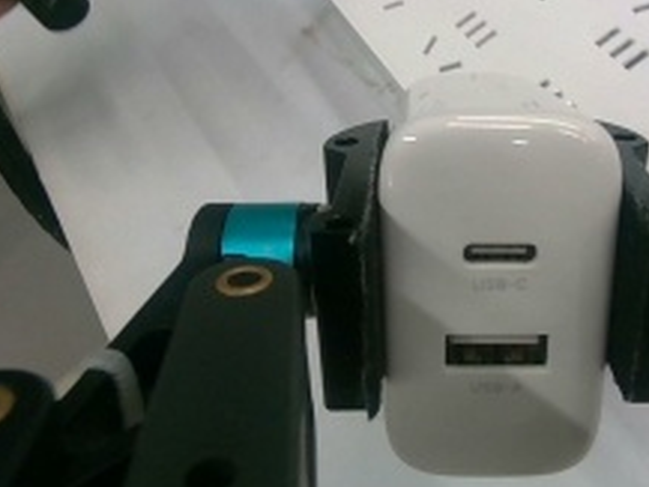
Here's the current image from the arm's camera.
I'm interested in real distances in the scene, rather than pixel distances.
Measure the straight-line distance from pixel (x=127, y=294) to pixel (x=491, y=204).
8.3 inches
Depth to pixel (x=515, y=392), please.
3.8 inches
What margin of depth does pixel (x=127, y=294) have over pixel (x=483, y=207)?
7.3 inches
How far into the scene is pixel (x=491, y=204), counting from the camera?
3.5 inches
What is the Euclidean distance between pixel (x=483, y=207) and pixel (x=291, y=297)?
1.2 inches
